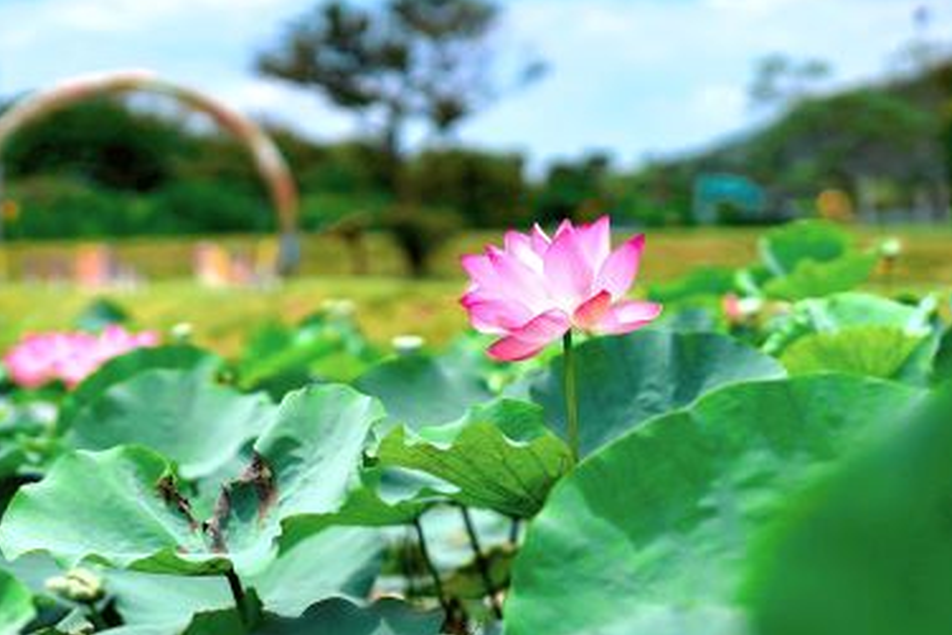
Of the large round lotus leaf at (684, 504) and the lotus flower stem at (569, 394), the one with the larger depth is the lotus flower stem.
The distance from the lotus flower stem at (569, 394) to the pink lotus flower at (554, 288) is 0.12 m.
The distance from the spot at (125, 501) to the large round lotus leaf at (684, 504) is 0.69 m.
